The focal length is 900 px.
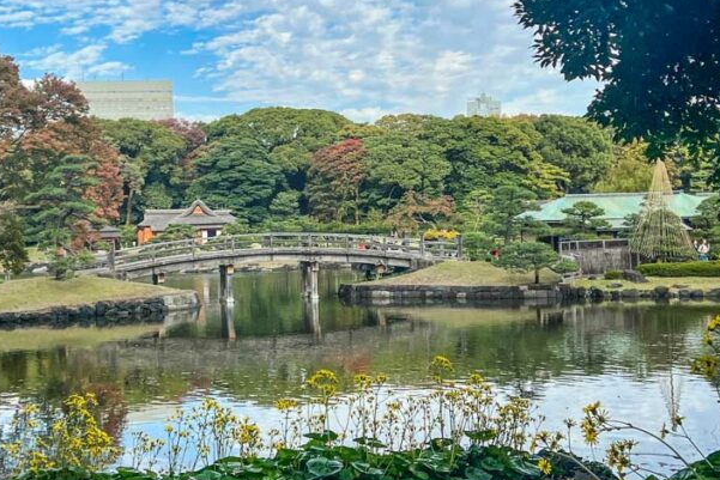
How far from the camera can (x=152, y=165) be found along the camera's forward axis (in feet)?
186

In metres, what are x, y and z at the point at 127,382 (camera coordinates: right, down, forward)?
(-4.09, 2.51, 15.64)

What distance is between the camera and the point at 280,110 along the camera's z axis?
58829mm

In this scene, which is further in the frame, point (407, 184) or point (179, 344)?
point (407, 184)

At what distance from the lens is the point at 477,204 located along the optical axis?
41.6 meters

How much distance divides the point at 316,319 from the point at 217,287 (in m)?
16.5

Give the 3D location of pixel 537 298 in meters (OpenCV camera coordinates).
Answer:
(5.78, 1.92, 30.08)

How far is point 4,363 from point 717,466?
16769mm

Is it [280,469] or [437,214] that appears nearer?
[280,469]

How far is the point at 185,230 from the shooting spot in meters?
43.2

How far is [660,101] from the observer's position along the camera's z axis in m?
5.02

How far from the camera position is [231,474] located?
6.48m

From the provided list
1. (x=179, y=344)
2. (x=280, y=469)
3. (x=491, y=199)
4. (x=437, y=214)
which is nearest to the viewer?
(x=280, y=469)

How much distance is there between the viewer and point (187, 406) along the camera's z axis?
43.3 feet

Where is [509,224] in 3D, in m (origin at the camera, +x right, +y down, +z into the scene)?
(5.36, -0.56, 32.95)

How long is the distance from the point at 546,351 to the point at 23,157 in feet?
60.7

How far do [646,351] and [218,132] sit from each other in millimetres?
43749

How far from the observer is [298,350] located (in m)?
20.5

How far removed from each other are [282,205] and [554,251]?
24.1 metres

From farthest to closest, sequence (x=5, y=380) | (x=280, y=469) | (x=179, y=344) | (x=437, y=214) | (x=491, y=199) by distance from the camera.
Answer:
(x=437, y=214)
(x=491, y=199)
(x=179, y=344)
(x=5, y=380)
(x=280, y=469)

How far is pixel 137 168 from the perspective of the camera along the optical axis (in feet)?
175

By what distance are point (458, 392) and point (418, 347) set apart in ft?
39.1

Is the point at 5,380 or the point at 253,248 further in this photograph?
the point at 253,248
